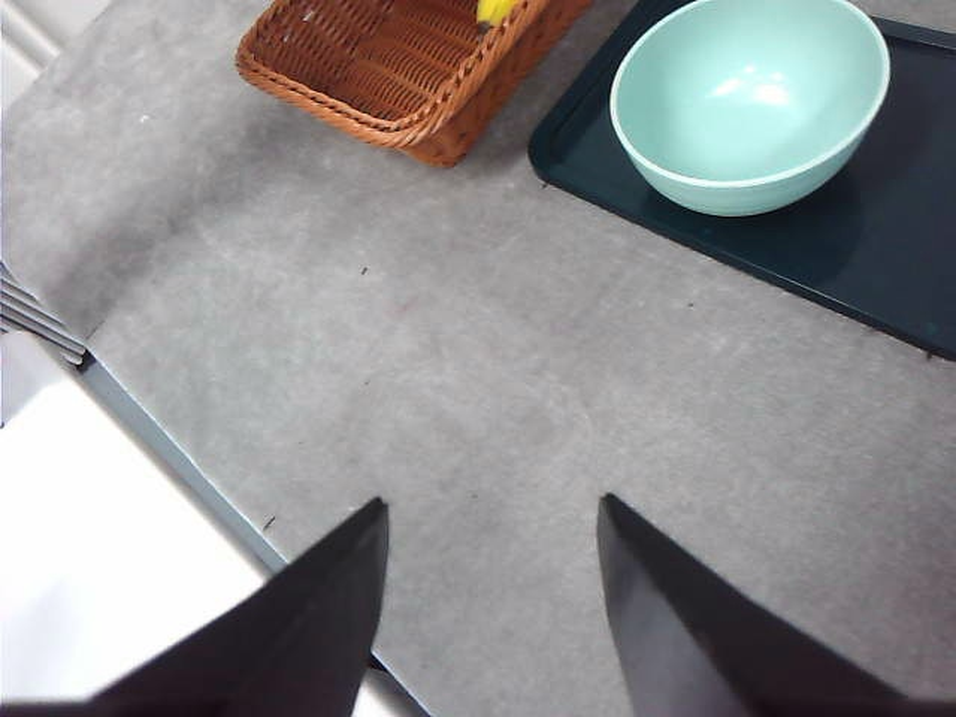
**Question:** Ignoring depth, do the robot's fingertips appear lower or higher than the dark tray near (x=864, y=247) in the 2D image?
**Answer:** lower

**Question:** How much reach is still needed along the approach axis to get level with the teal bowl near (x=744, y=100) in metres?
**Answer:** 0.292

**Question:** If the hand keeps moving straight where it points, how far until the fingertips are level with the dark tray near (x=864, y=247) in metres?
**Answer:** 0.212

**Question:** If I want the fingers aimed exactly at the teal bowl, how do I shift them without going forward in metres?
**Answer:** 0.139 right, 0.069 up

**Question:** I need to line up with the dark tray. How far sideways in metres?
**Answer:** 0.176 right

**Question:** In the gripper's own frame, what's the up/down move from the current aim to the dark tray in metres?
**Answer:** 0.005 up

